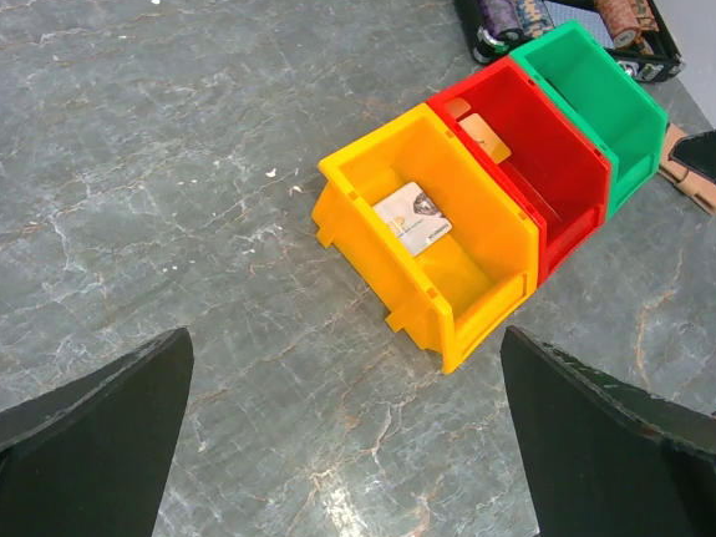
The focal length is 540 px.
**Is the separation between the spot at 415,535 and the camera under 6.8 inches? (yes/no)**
no

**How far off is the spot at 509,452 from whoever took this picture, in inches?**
16.8 inches

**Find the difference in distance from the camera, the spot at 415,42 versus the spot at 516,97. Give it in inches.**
3.0 inches

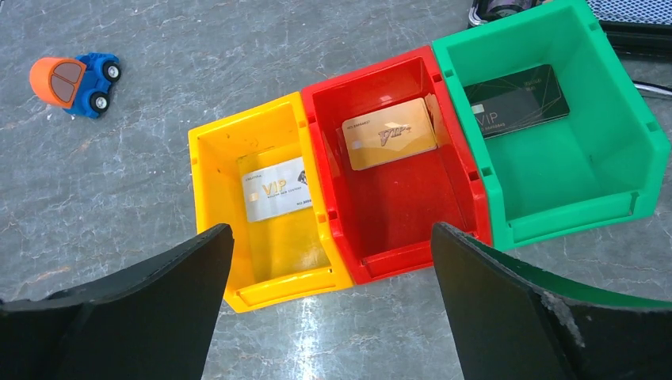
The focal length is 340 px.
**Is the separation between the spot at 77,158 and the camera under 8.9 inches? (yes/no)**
no

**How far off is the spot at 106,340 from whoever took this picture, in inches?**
2.7 inches

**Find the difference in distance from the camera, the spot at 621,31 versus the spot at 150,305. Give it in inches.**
8.5 inches

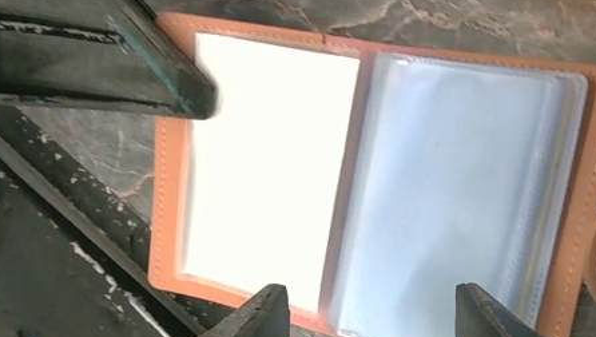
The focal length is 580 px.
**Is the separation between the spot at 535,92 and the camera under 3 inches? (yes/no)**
no

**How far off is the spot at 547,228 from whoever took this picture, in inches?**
6.2 inches

